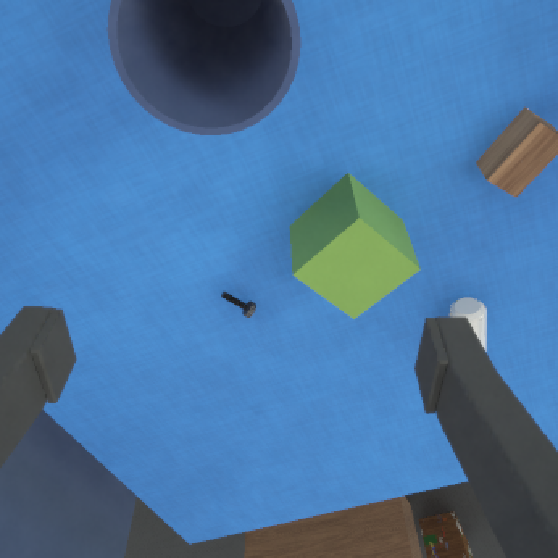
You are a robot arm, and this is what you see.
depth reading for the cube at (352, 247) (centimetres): 31.0
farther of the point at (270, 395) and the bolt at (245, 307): point at (270, 395)
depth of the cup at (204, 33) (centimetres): 26.9
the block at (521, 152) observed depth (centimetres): 30.8
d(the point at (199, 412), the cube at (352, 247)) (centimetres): 24.5
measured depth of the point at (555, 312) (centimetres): 41.5
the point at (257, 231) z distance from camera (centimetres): 36.5
